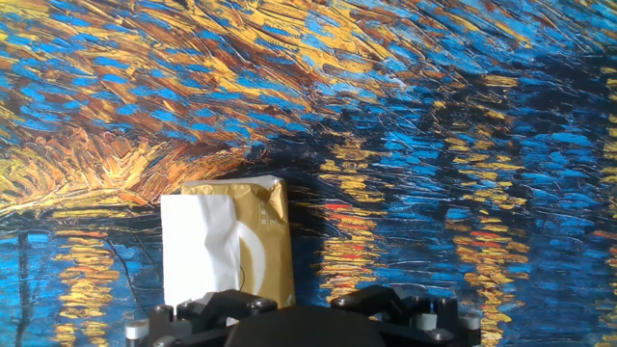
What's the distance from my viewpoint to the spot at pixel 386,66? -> 42.9 centimetres
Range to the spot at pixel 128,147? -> 42.3 centimetres
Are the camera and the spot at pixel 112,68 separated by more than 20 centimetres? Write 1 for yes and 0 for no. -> 1
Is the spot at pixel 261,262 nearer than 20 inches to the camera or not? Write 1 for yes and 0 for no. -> 1
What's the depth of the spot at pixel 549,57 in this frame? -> 43.2 centimetres
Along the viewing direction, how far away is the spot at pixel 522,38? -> 43.2 centimetres
